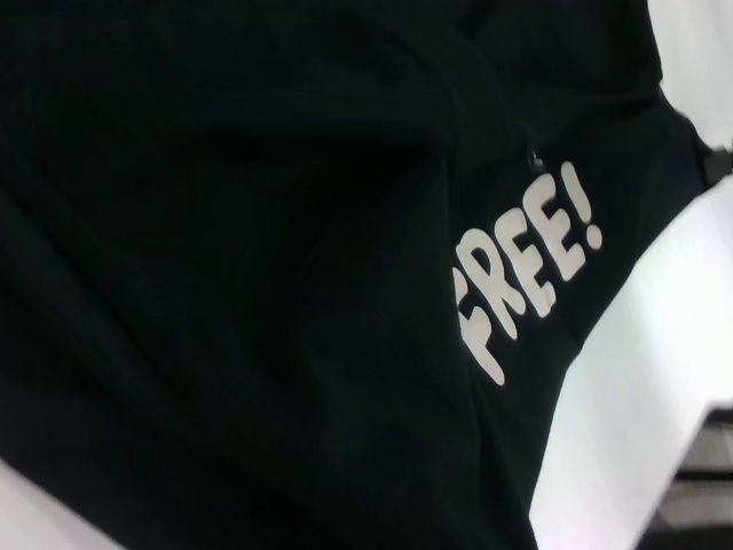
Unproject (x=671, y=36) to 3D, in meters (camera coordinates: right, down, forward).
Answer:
(0.245, -0.191, 0.552)

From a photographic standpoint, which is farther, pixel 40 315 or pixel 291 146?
pixel 291 146

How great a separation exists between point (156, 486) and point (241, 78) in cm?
13.3

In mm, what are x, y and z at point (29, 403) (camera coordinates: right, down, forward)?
(-84, 32, 181)

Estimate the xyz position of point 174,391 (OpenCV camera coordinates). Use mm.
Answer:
(-53, 33, 203)

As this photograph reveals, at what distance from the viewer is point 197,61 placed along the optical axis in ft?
0.742

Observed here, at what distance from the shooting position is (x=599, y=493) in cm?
35.9

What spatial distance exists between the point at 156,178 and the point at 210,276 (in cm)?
3.4

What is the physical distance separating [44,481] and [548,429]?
234mm

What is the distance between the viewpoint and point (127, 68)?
0.210 m

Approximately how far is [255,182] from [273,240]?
0.82 inches

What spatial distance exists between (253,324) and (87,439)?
6.1cm

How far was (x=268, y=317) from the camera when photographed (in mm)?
228

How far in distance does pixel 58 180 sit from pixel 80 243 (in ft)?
0.062

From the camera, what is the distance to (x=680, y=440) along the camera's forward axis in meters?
0.434

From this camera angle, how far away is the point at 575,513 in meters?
0.341

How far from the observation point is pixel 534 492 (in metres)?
0.323

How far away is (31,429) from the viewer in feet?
0.591

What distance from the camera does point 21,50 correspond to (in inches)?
7.62
